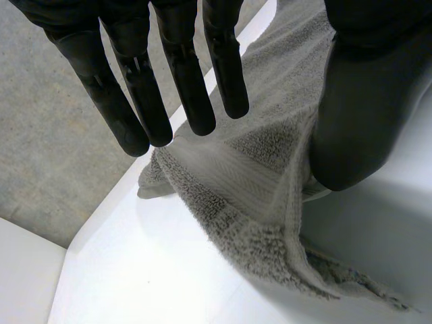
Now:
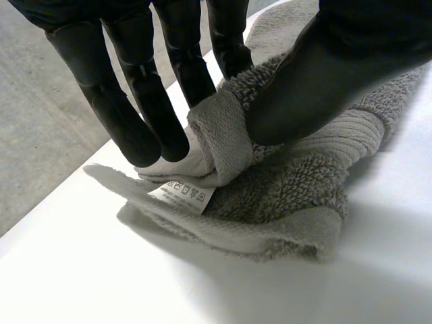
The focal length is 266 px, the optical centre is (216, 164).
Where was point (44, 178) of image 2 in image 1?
[171, 96]
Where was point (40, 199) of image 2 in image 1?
[171, 114]
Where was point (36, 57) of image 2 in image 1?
out of view
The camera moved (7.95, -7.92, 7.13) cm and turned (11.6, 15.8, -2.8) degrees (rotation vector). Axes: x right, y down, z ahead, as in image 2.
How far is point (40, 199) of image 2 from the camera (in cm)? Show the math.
Same point in image 1: (171, 114)
Lens distortion: small
Without the rotation = (171, 114) rotated by (-11.6, -15.8, 2.8) degrees = (93, 163)
Disparity in x = 93 - 40 = 53 px
Pixels from centre = 93 - 216 = -123 px
Depth = (focal length * move right - pixels from centre * move ahead) / disparity = (266 * 7.95 - (-123) * 7.13) / 53 = (2114.7 - (-876.99)) / 53 = 2991.69 / 53 = 56.4 cm
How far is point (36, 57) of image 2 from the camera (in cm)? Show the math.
Same point in image 1: out of view, so can't triangulate
Depth by eye: about 53.7 cm
